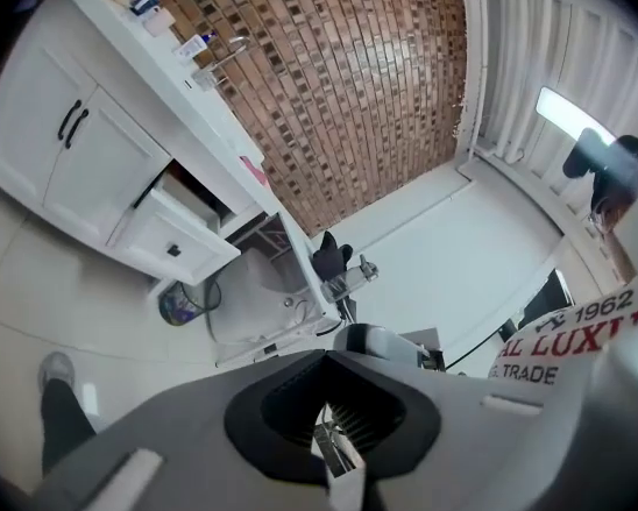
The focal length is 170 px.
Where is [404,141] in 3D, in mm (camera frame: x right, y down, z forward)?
(706, -966, 1238)

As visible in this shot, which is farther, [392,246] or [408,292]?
[392,246]

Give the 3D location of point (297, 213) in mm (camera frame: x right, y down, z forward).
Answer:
(-179, -349, 1428)

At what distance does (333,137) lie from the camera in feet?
3.40

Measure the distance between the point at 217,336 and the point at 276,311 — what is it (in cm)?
46.6

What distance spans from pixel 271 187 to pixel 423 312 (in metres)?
1.41

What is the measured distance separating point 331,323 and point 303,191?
95.4 cm

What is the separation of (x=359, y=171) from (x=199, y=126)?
48.19 inches

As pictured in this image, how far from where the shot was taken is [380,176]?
4.788ft

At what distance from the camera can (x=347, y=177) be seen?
1.34 metres

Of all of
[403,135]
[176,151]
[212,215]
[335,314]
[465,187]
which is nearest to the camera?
[176,151]

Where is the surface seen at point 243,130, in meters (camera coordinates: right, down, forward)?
(-0.402, -0.669, 0.792)

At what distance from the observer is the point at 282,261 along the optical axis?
5.410 ft

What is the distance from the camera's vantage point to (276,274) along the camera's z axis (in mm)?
1267

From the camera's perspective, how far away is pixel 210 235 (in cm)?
43.3

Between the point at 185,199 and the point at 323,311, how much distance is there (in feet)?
2.19

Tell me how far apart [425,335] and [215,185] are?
677 millimetres

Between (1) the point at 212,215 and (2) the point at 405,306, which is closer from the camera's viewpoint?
(1) the point at 212,215

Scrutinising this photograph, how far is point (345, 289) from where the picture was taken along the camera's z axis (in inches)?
32.60

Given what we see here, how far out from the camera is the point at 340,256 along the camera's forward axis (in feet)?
3.25

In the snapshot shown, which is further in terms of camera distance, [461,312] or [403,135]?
[403,135]

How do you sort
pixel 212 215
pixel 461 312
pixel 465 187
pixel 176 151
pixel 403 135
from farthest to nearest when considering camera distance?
pixel 465 187 → pixel 403 135 → pixel 461 312 → pixel 212 215 → pixel 176 151

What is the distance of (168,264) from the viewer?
0.44 m
